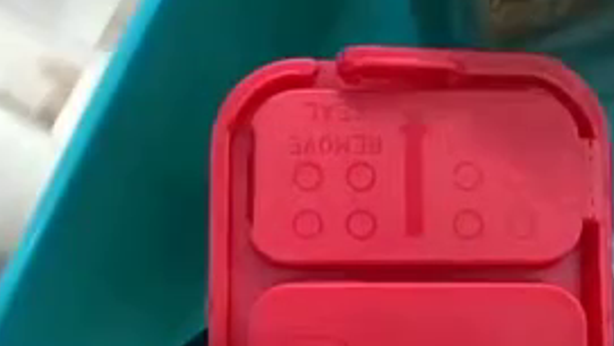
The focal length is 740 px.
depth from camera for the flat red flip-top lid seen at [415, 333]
~3.1 in
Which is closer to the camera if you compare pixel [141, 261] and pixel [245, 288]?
pixel [245, 288]
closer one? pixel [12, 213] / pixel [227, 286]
pixel [227, 286]
